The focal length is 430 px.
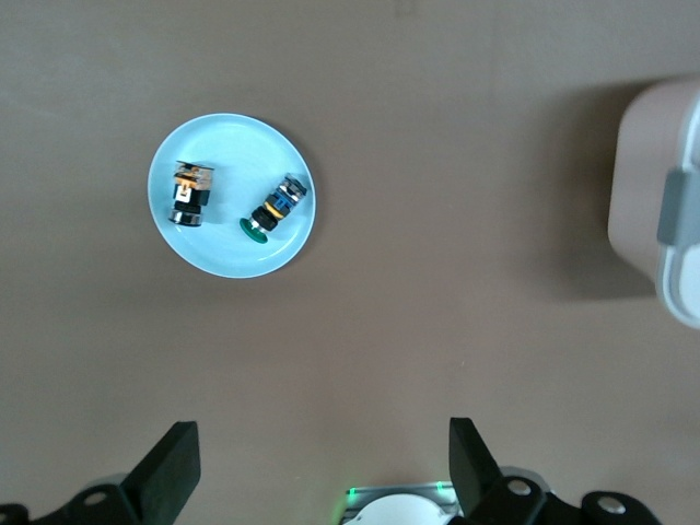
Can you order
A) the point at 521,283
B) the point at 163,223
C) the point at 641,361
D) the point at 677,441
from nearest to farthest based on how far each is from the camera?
the point at 163,223
the point at 521,283
the point at 641,361
the point at 677,441

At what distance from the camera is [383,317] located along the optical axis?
54.3 cm

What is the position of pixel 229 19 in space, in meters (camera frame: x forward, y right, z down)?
(0.424, -0.125, -0.250)

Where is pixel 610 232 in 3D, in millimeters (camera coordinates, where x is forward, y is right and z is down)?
(481, 294, -40)

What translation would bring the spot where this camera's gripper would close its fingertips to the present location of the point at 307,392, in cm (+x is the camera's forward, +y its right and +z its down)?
(41.9, -5.2, 10.9)

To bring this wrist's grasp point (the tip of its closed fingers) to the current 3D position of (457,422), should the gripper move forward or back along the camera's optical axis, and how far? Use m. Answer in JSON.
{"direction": "back", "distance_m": 0.022}

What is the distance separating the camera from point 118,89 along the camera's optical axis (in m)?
0.446

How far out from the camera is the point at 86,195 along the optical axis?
1.592ft

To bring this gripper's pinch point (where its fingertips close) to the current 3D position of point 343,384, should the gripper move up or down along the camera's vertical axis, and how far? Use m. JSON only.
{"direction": "down", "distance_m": 0.098}

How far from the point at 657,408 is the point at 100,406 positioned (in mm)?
789

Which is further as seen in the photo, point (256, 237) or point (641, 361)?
point (641, 361)

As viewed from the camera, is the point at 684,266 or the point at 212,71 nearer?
the point at 684,266

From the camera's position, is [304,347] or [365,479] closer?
[304,347]

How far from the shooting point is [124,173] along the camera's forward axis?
0.477 metres

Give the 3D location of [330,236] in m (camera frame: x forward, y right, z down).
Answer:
(0.505, -0.027, -0.036)

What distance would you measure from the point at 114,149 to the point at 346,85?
10.48 inches

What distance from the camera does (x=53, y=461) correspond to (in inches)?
24.51

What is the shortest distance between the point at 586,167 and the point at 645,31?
0.463 feet

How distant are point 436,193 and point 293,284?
0.671ft

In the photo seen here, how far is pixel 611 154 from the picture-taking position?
18.63 inches

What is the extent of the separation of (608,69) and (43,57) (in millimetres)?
590

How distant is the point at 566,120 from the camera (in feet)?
1.509

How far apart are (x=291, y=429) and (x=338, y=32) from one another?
508 millimetres

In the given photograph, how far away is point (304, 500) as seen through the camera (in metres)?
0.655

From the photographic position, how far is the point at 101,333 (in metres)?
0.549

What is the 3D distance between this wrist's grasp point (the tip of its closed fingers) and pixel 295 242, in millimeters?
347

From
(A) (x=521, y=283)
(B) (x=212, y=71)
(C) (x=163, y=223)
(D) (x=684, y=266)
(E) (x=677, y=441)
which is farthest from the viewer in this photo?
(E) (x=677, y=441)
